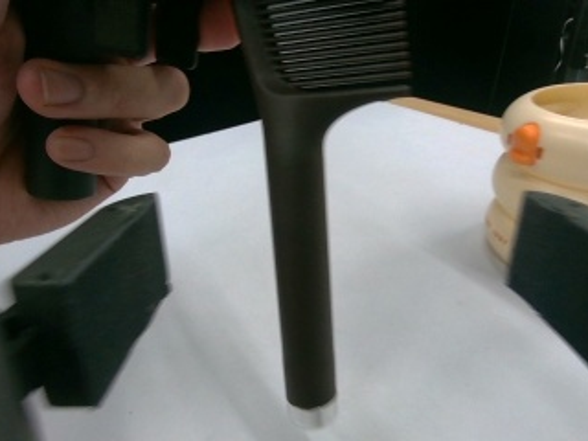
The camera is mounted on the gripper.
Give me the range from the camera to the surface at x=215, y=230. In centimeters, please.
About 32.1 centimeters.

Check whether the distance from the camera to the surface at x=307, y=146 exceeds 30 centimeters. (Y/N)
N

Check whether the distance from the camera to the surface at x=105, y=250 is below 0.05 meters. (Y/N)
N

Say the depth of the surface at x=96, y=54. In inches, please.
It's roughly 5.5 inches from the lens.

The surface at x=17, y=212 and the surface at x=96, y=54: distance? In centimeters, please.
Looks like 7.1 centimeters.

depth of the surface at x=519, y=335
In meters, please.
Maybe 0.205 meters.

